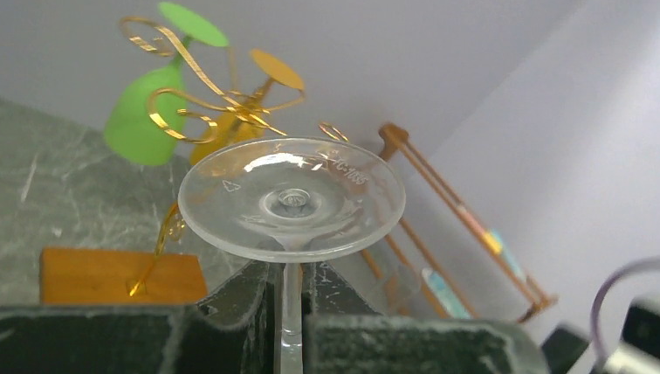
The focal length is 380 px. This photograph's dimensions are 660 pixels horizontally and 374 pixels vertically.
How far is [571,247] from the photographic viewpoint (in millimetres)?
802

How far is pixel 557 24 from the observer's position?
3.118 feet

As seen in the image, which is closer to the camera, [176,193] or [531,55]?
[176,193]

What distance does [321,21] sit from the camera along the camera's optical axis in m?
0.727

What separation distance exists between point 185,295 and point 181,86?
29.4 cm

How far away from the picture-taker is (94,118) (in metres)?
0.684

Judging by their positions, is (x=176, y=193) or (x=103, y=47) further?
(x=176, y=193)

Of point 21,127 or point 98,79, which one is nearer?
point 21,127

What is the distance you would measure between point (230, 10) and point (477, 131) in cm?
69.7

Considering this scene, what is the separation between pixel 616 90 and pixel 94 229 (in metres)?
1.034

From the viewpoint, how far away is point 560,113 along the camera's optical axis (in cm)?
89.2

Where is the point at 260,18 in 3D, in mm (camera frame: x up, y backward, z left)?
(304, -681, 126)

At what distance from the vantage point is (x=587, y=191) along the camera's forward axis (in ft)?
2.660

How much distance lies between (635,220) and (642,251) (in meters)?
0.059

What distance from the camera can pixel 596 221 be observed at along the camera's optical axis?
2.570ft

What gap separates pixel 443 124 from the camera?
3.430 feet

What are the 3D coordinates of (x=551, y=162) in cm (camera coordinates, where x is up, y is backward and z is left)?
(5.4, -87.5, -50.3)

